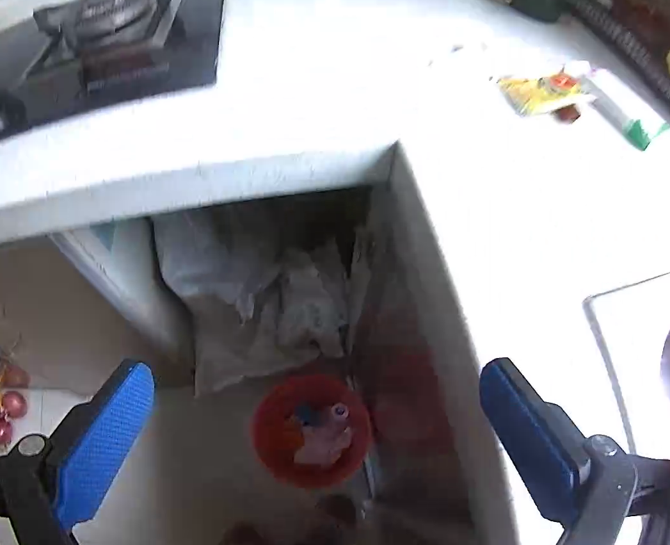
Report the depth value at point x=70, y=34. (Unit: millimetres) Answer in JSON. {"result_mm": 327}
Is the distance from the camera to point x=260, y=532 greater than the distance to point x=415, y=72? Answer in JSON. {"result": true}
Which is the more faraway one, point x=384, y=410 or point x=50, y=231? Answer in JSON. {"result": "point x=384, y=410"}
